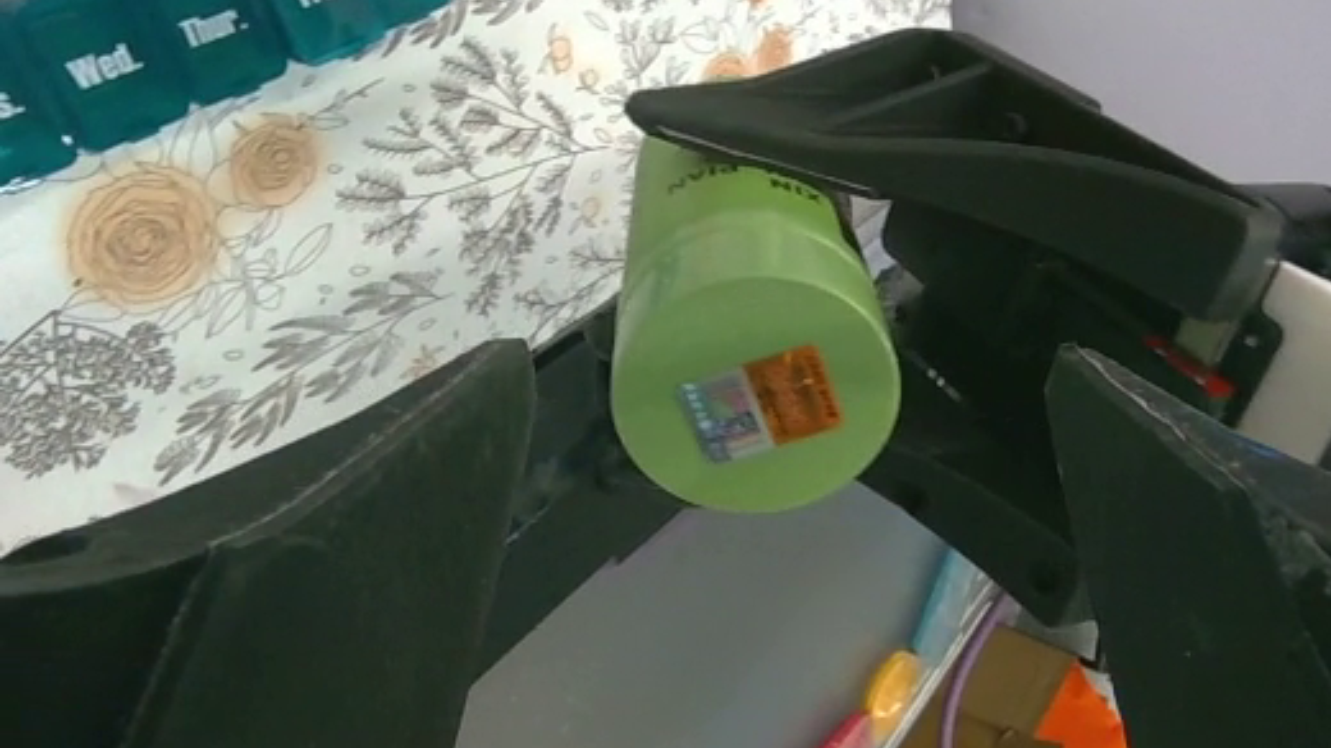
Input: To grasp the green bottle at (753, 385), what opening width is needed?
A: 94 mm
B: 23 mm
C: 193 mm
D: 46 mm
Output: D
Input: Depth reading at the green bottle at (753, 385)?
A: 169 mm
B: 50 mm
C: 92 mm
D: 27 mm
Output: A
